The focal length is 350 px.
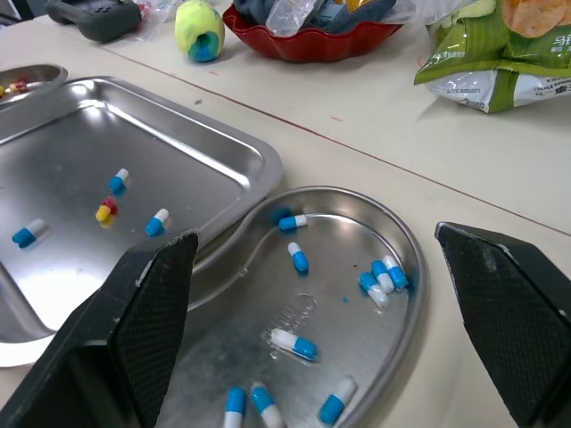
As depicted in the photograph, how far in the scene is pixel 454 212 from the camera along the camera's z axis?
227 mm

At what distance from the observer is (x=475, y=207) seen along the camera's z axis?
0.754 feet

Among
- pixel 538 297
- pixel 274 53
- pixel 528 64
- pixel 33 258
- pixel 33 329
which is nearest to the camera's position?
pixel 538 297

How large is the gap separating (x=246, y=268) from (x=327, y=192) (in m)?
0.073

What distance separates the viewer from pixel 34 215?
0.261 metres

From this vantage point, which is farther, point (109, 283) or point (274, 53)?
point (274, 53)

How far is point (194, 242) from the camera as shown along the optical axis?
9.8cm

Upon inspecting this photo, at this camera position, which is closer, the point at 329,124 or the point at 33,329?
the point at 33,329

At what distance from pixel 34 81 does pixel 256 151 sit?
14.57 inches

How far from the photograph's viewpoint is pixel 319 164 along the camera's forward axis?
0.275 meters

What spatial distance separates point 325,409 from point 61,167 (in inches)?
11.67

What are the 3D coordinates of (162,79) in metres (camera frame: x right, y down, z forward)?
(-0.150, -0.165, 0.420)

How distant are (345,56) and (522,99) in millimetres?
198

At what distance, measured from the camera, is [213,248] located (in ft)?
0.678

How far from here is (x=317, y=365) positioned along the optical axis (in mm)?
165

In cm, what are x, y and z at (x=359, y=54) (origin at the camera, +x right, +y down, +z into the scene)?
(8.8, -19.4, 41.9)

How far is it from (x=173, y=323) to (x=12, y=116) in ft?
1.280

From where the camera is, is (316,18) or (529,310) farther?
(316,18)

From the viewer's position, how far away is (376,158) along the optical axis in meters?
0.278

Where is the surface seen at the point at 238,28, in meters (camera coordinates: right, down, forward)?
(-0.060, -0.233, 0.433)

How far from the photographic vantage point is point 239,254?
0.209m

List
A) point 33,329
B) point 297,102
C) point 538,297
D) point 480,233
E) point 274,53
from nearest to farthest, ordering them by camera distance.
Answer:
1. point 538,297
2. point 480,233
3. point 33,329
4. point 297,102
5. point 274,53

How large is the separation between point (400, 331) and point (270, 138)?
0.652 feet
